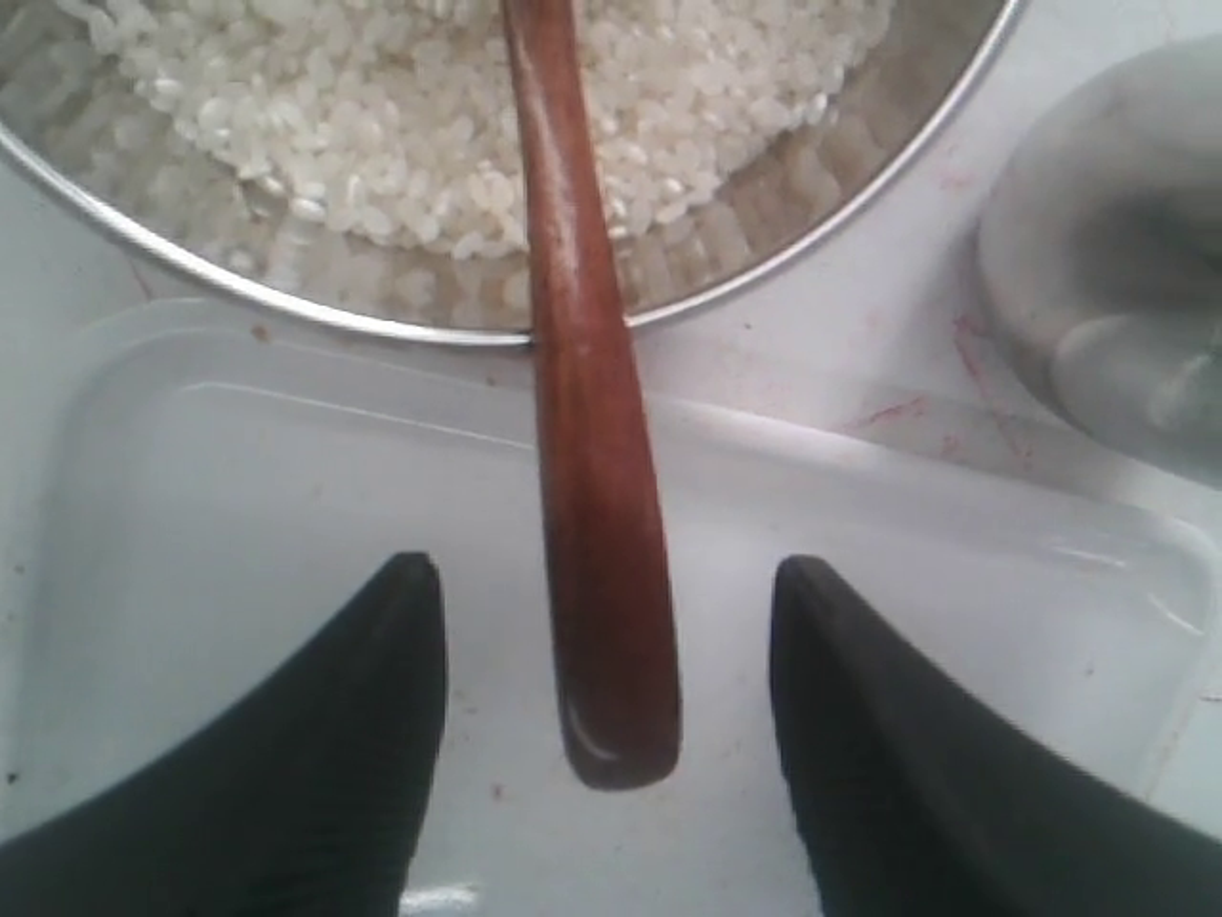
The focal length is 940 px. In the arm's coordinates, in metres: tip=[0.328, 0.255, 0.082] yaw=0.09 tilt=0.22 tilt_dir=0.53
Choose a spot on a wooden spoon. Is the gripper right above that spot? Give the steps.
Wooden spoon: pixel (613, 621)
Going straight down, the gripper lands at: (604, 663)
Offset right in the image ≈ -0.001 m
Offset up in the image ≈ 0.010 m
Image right, in the arm's axes = (cos(yaw), sin(yaw)) = (cos(0.09), sin(0.09)) = (0.996, 0.090)
Image up, in the arm's axes = (-sin(yaw), cos(yaw)) = (-0.090, 0.996)
Move = offset right × image right + offset up × image up = -0.001 × (0.996, 0.090) + 0.010 × (-0.090, 0.996) = (-0.002, 0.010) m
Target = tip + move = (0.328, 0.255) + (-0.002, 0.010) = (0.326, 0.265) m
Distance to move = √((-0.002)² + 0.010²) = 0.010 m
Lined up (within 0.02 m)? 0.010 < 0.02, so yes
